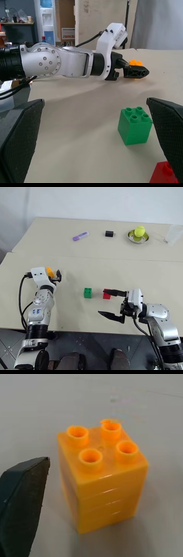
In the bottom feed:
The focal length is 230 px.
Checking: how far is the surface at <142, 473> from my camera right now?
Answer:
Approx. 97 mm.
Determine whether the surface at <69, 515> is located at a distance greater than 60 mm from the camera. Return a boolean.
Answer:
True
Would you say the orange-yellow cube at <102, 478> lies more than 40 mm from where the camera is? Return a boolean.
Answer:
True
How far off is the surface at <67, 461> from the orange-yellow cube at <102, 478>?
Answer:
Approx. 17 mm.
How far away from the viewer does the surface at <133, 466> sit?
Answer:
Approx. 95 mm.
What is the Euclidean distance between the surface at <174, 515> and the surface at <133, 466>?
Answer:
Approx. 43 mm.
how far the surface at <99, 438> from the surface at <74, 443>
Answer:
Approx. 13 mm.
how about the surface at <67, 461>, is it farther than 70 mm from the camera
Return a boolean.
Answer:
True
